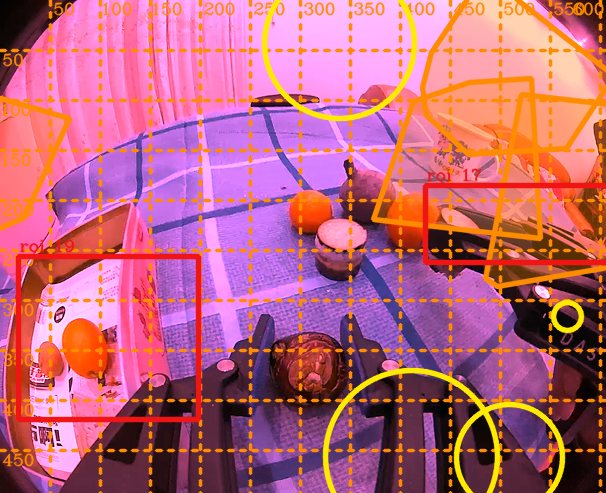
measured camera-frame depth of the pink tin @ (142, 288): 119 mm
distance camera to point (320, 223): 181 mm
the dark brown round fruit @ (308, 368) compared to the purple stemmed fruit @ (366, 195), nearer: the dark brown round fruit
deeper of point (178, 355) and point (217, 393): point (178, 355)
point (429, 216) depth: 161 mm
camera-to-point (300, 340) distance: 105 mm
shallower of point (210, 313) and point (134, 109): point (210, 313)
